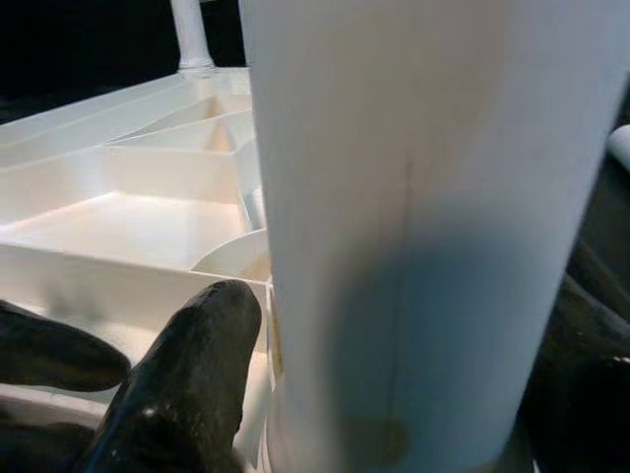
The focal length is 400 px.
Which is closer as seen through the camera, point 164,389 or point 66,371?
point 164,389

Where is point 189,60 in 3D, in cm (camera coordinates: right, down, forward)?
(-13.8, -18.6, 43.1)

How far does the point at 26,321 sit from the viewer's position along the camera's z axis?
0.383ft

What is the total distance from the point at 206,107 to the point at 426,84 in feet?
1.197

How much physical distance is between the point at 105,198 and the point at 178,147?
7.5 centimetres

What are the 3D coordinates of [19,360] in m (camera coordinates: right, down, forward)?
(-0.085, 0.037, 0.112)

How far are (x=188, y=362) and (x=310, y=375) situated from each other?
2.0 centimetres

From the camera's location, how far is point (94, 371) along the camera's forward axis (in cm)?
12.2

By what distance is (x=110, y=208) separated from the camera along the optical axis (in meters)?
0.232

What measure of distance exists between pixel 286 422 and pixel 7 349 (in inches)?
3.59

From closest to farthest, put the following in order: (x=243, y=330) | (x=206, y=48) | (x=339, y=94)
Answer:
(x=339, y=94), (x=243, y=330), (x=206, y=48)

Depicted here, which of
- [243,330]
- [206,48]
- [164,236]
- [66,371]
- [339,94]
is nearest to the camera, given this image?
[339,94]

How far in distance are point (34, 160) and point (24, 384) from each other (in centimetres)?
19.3

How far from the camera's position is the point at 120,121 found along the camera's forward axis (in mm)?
324

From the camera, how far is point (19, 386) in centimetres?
11.5

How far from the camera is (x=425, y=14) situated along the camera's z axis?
42 mm

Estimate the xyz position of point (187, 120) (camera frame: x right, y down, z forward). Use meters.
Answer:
(-0.114, -0.098, 0.351)

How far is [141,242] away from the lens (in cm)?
20.7

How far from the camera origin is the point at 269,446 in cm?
8.0

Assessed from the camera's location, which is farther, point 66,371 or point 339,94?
point 66,371

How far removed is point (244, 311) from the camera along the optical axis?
0.267 ft

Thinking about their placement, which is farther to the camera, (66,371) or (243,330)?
(66,371)
